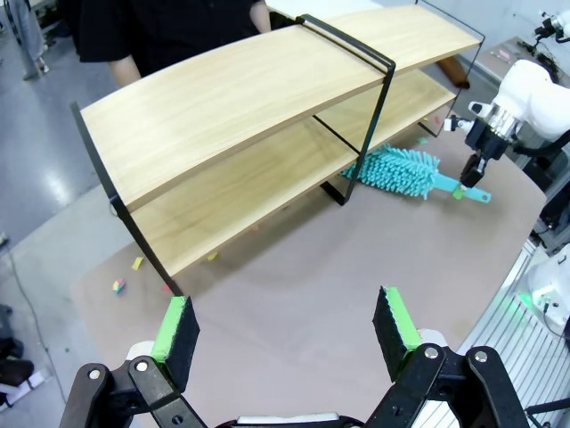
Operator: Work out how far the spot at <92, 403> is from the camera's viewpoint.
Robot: ~2.8 in
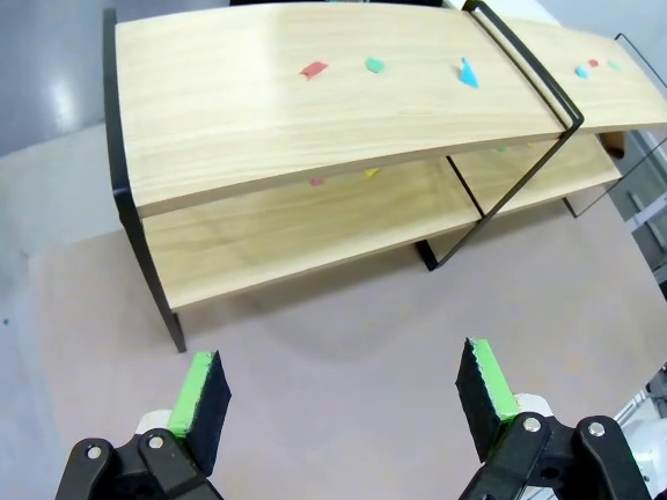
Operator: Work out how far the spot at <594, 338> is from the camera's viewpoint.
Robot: ~27.0 in
